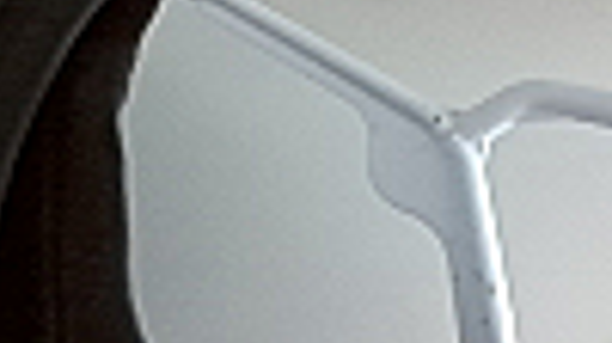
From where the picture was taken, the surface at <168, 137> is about 0.304 metres away.
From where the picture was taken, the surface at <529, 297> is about 0.283 metres away.
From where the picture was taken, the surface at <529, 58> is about 0.284 metres away.
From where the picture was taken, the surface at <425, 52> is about 0.288 metres away.
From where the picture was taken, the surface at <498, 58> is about 0.285 metres away.
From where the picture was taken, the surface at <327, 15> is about 0.300 metres away.
